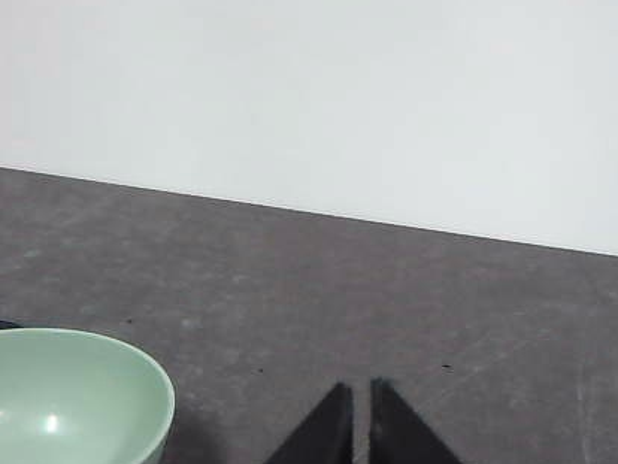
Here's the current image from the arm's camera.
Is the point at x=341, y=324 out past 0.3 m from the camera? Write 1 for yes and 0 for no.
1

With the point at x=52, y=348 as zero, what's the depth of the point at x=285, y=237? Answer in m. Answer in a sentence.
I'd say 0.306 m.

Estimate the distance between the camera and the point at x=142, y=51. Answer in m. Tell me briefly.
Estimated at 0.706 m.

